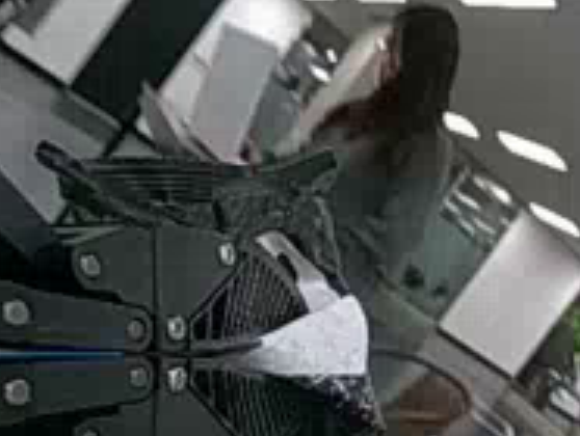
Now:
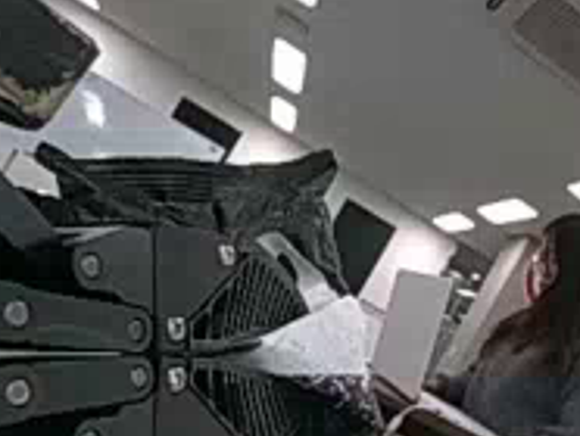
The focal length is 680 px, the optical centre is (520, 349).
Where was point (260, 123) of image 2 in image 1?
out of view
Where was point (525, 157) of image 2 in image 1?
out of view
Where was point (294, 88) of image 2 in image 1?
out of view
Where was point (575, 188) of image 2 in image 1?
out of view
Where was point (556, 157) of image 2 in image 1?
out of view
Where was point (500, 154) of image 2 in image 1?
out of view
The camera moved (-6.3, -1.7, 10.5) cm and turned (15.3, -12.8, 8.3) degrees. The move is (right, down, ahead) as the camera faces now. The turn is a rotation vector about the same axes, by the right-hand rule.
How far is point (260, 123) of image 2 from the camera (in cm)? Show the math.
Match in image 1: out of view, so can't triangulate
Depth by eye ≈ 656.4 cm
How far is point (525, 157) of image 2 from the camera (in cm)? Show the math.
Match in image 1: out of view, so can't triangulate
Depth by eye ≈ 474.6 cm
